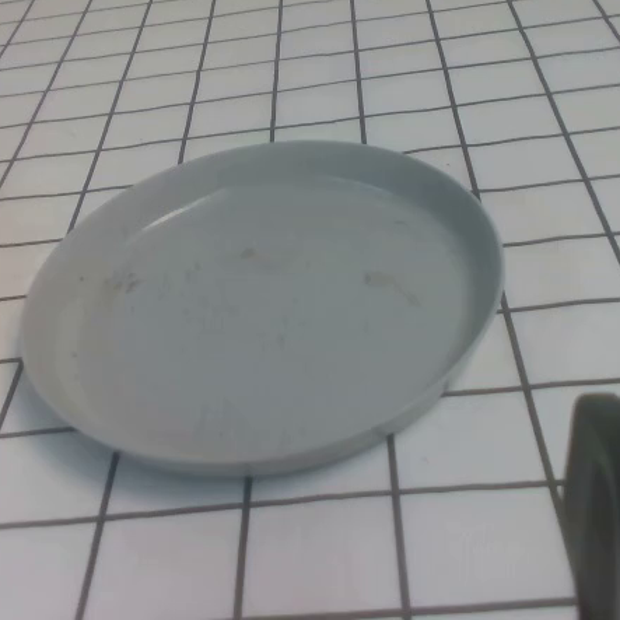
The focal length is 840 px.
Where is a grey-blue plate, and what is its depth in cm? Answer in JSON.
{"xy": [266, 305], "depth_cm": 34.0}
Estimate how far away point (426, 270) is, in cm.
34.4
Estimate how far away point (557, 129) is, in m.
0.415
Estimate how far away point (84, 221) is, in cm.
36.8
